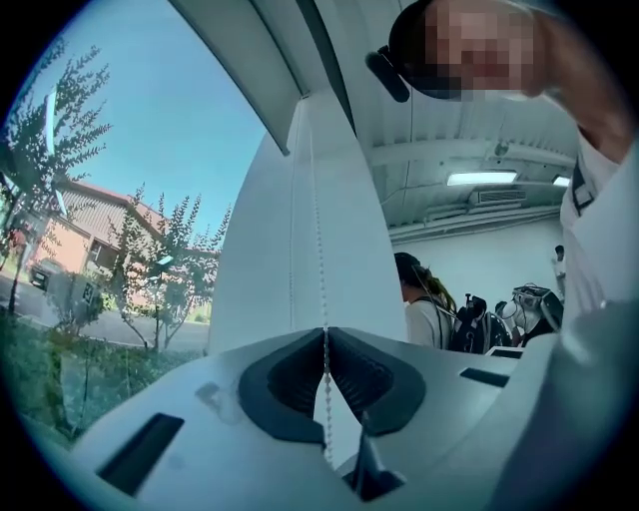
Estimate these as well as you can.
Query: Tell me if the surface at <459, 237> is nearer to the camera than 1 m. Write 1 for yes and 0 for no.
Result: 0
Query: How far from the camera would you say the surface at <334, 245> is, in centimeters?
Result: From where the picture was taken, the surface at <334, 245> is about 25.4 cm away.
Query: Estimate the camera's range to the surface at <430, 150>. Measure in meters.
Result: The surface at <430, 150> appears at a camera distance of 1.155 m.
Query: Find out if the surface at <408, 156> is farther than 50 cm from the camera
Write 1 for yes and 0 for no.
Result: 1
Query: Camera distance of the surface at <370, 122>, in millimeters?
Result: Along the camera's viewing axis, the surface at <370, 122> is 1063 mm out.
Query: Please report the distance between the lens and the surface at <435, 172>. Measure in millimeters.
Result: From where the picture was taken, the surface at <435, 172> is about 1476 mm away.
